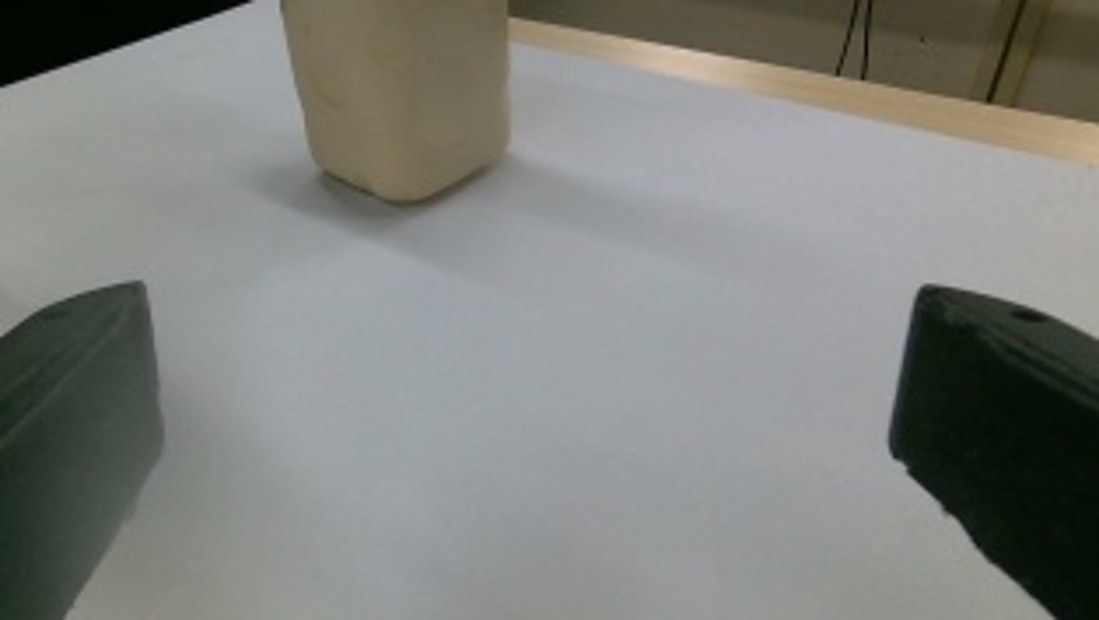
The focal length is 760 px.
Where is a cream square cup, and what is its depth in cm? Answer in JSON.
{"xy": [397, 8], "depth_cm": 29.4}
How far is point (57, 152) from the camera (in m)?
0.426
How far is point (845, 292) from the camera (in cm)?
27.6
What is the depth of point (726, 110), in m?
0.410
